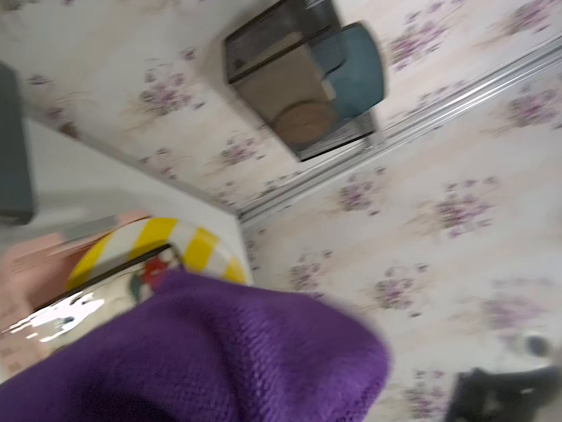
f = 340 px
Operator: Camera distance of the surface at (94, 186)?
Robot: 50.7cm
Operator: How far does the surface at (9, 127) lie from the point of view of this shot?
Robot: 37.1cm
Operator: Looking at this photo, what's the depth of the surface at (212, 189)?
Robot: 83.1cm
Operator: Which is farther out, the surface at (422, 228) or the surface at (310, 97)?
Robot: the surface at (422, 228)
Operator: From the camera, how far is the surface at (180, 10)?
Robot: 46.1cm
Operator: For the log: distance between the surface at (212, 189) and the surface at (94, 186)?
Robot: 34.3cm
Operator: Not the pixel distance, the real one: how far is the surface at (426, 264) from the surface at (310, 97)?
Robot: 46.4cm
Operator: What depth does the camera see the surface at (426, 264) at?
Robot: 78.3cm
